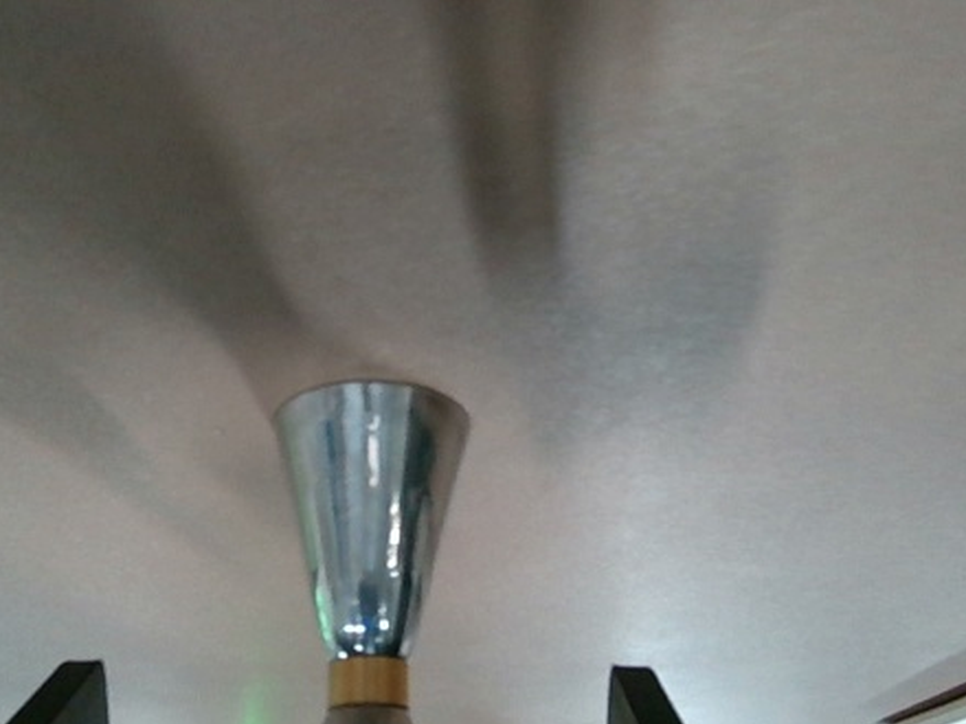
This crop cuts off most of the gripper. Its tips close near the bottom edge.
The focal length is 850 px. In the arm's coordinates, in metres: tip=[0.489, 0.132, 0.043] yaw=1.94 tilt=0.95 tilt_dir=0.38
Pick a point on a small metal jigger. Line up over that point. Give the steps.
Small metal jigger: pixel (372, 448)
Spot straight below the gripper: (358, 470)
Error right in the image ≈ 0.005 m
Error up in the image ≈ 0.031 m
Image right, in the arm's axes = (cos(yaw), sin(yaw)) = (cos(1.94), sin(1.94)) = (-0.361, 0.933)
Image up, in the arm's axes = (-sin(yaw), cos(yaw)) = (-0.933, -0.361)
Move = error right * image right + error up * image up = 0.005 * (-0.361, 0.933) + 0.031 * (-0.933, -0.361) = (-0.031, -0.007) m
New position = tip + move = (0.489, 0.132) + (-0.031, -0.007) = (0.458, 0.125) m
Distance to move = sqrt((-0.031)^2 + (-0.007)^2) = 0.032 m
Lined up to begin with (within 0.02 m)? 0.032 >= 0.02, so no
